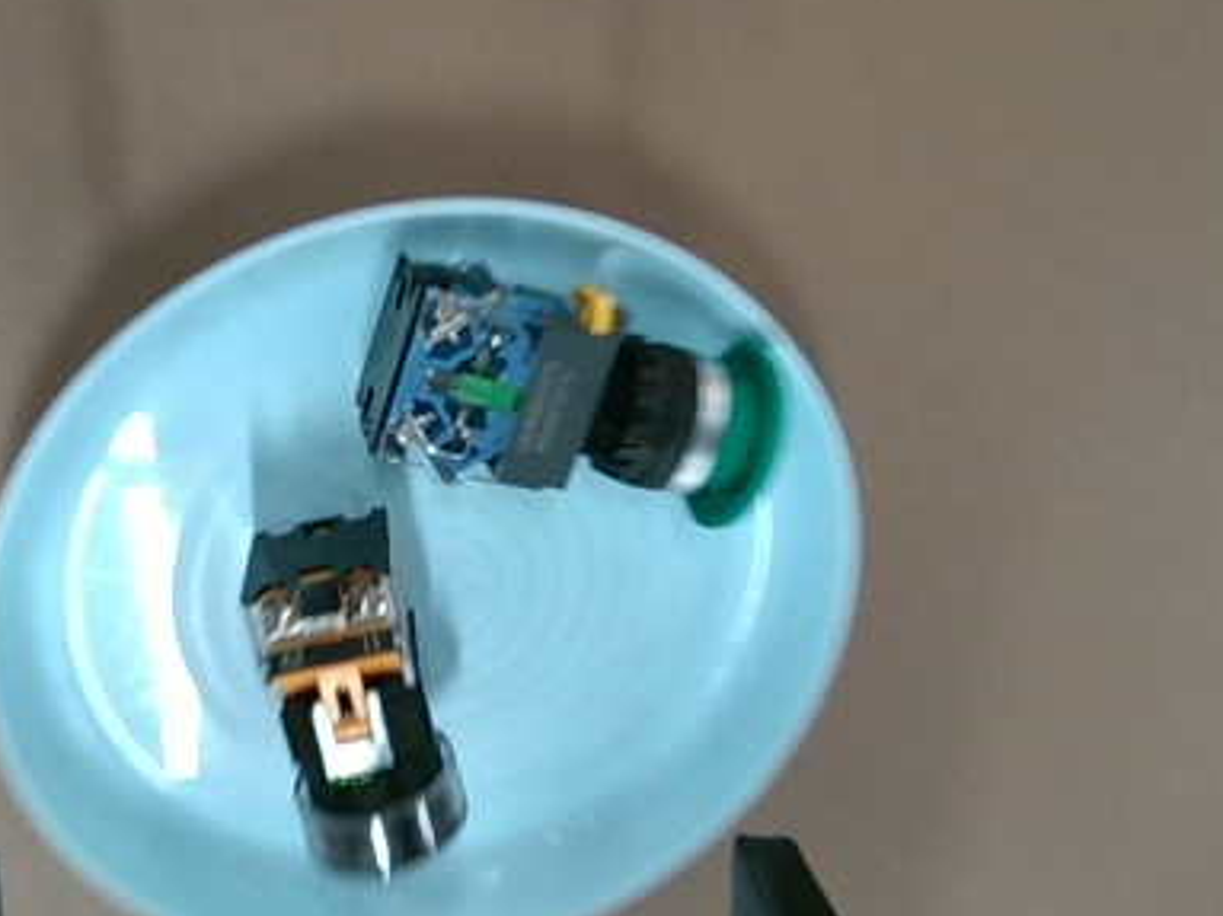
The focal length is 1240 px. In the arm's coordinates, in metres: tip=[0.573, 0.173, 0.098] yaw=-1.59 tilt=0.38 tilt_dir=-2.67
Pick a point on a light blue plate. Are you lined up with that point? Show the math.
Light blue plate: at (627, 659)
Spot straight below the gripper: (315, 544)
Error right in the picture ≈ 0.073 m
Error up in the picture ≈ -0.054 m
Picture right, in the arm's axes = (cos(yaw), sin(yaw)) = (cos(-1.59), sin(-1.59)) = (-0.019, -1.000)
Picture up, in the arm's axes = (-sin(yaw), cos(yaw)) = (1.000, -0.019)
Move = error right × picture right + error up × picture up = 0.073 × (-0.019, -1.000) + (-0.054) × (1.000, -0.019) = (-0.055, -0.072) m
Goal = tip + move = (0.573, 0.173) + (-0.055, -0.072) = (0.518, 0.101) m
Length of the move = √((-0.055)² + (-0.072)²) = 0.091 m
Lined up (within 0.02 m)? 0.091 ≥ 0.02, so no
